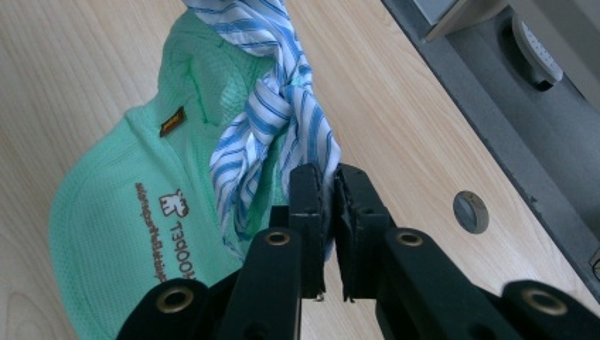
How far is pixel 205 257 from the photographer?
23.2 cm

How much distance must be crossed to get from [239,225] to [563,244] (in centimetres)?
143.3

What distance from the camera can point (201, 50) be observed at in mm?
153

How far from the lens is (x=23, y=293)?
20.1 centimetres

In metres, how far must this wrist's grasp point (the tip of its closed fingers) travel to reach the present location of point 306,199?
0.038

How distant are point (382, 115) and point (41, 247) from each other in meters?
0.327

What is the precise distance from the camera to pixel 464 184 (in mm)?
349

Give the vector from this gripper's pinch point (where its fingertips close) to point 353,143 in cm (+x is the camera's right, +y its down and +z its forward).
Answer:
(4.7, -3.3, 21.0)

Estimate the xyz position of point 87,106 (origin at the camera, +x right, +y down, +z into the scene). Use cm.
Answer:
(-17.7, -5.2, 25.4)

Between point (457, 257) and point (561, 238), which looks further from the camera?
point (561, 238)

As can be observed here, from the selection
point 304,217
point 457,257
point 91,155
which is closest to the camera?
point 304,217

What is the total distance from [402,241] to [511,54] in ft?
5.833

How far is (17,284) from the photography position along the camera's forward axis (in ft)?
0.662

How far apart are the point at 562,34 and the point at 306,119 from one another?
126.6 centimetres

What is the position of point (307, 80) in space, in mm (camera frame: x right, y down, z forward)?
(3, -33, 112)

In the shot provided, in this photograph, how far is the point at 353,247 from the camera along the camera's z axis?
0.073m

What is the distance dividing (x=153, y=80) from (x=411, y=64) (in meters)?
0.303

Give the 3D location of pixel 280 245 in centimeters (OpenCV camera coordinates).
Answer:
(-0.4, 1.6, 6.5)

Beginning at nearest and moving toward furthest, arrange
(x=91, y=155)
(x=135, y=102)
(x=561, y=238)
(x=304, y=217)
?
(x=304, y=217), (x=91, y=155), (x=135, y=102), (x=561, y=238)

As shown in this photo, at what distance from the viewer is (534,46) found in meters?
1.362

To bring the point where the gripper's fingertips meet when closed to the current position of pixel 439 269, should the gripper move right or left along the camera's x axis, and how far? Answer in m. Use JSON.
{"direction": "right", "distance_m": 0.018}

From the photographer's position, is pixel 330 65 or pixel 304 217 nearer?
pixel 304 217

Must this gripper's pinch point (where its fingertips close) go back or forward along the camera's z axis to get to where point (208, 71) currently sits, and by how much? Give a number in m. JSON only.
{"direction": "forward", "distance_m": 0.041}

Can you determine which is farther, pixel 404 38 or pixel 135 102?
pixel 404 38

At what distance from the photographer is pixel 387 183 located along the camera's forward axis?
31.8 centimetres

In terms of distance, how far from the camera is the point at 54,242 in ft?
0.700

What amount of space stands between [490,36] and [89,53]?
5.529ft
